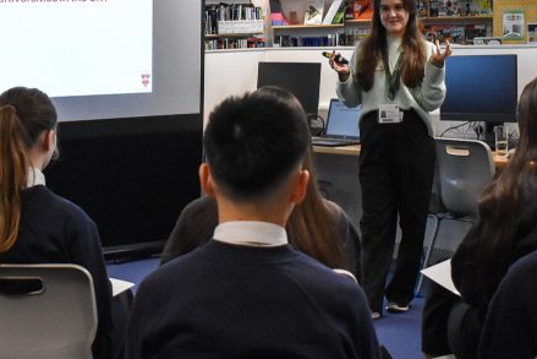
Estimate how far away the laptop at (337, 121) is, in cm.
675.0
